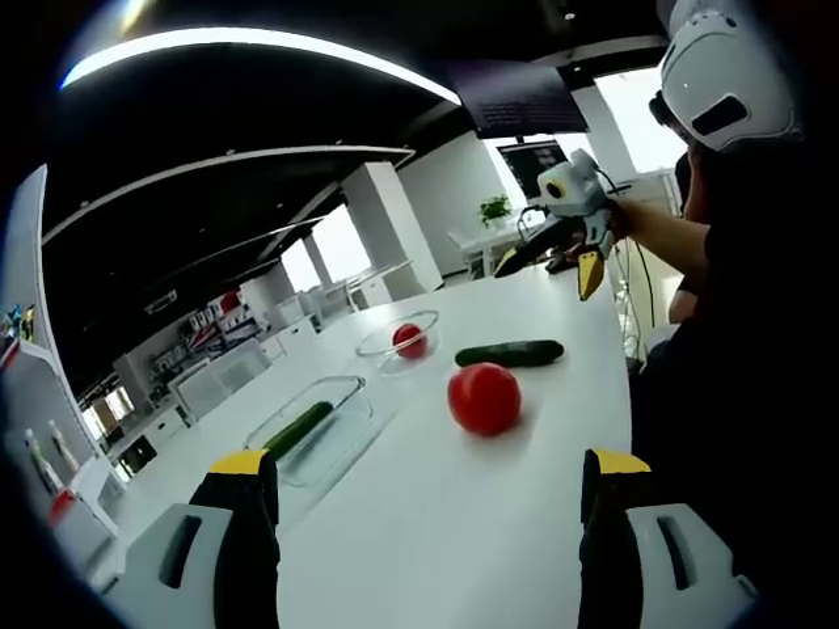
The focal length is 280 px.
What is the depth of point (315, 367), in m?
0.750
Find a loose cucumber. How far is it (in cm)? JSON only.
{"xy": [511, 353], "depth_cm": 34.7}
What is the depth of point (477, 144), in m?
4.141
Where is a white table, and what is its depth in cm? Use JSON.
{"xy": [433, 537], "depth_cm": 16.7}
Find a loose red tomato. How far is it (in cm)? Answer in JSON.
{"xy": [484, 399], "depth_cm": 24.0}
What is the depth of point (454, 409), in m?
0.257
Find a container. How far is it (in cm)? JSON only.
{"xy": [340, 439], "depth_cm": 35.3}
